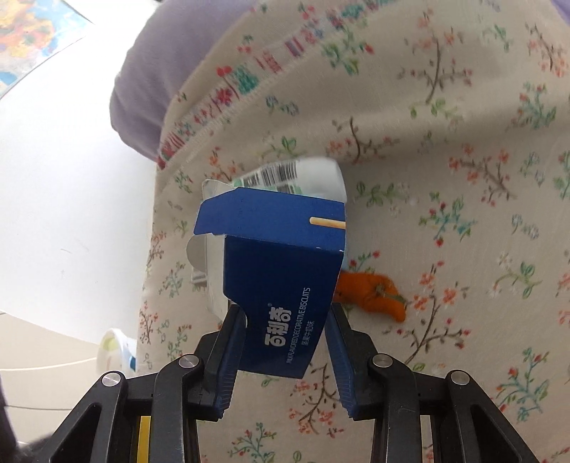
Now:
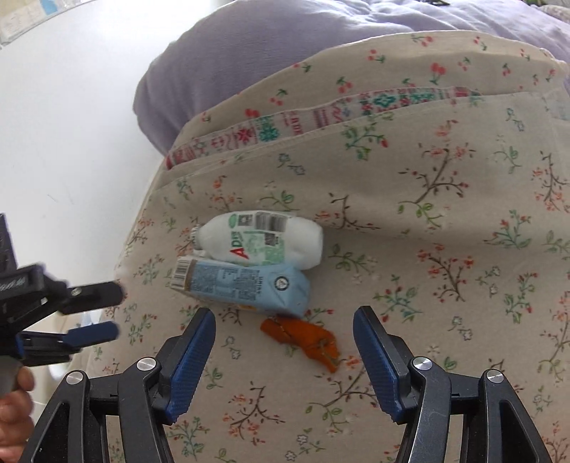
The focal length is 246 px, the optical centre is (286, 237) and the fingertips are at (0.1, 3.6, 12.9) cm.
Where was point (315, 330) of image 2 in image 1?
[367, 278]
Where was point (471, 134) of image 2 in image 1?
[452, 19]
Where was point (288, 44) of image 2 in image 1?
out of view
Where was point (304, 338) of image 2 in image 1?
[357, 291]
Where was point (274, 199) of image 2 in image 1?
[276, 150]
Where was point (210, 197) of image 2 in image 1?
[210, 177]
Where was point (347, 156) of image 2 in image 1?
[336, 76]
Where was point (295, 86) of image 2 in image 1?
[258, 27]
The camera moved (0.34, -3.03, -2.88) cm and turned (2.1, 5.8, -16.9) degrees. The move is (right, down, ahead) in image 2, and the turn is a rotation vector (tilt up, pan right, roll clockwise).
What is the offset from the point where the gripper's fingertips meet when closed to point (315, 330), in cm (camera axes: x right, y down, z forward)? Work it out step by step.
Same point in image 1: (367, 278)
Lens distortion: too large to triangulate
Depth ≈ 18.8 cm
Right of the camera ≈ 2.4 cm
Down from the camera ≈ 7.5 cm
From the fingertips = (right, down, depth) - fingertips = (2.4, 7.5, 18.8) - (0.1, 3.6, 12.9) = (2.3, 3.9, 5.9) cm
Between the fingers? no
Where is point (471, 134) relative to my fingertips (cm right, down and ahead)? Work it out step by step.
Same point in image 1: (452, 19)
Lens distortion: too large to triangulate
Depth ≈ 14.0 cm
Right of the camera ≈ 14.5 cm
Down from the camera ≈ -8.1 cm
From the fingertips = (right, down, depth) - fingertips = (14.5, -8.1, 14.0) - (0.1, 3.6, 12.9) = (14.4, -11.7, 1.1) cm
Between the fingers? no
